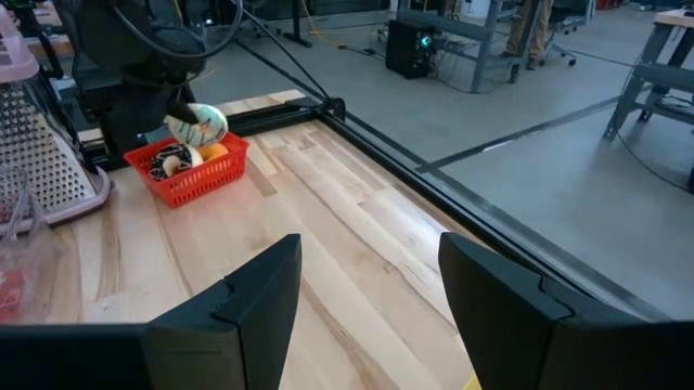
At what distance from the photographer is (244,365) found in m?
0.060

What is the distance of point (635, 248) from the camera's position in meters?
1.695

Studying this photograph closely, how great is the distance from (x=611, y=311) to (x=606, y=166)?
2793 mm

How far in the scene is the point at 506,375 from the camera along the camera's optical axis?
74 mm

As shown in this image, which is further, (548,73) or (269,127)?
(548,73)

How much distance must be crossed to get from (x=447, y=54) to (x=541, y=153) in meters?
1.724

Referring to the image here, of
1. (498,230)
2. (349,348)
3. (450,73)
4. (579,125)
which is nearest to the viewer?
(349,348)

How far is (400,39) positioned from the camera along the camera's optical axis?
347.9cm

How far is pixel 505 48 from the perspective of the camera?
356.3 cm

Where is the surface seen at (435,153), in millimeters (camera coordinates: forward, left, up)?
(2394, -611, 270)

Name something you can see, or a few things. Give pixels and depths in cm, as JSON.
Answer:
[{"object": "basket", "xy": [191, 172], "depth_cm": 49.8}]

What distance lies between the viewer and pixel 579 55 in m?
4.238

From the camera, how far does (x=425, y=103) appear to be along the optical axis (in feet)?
10.124

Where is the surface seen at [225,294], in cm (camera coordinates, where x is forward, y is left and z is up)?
(6.8, 2.3, -1.9)

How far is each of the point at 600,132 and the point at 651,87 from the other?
1.559 feet

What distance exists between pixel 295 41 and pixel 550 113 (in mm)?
3254

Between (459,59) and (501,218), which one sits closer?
(501,218)

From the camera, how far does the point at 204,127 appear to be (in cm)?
51.3
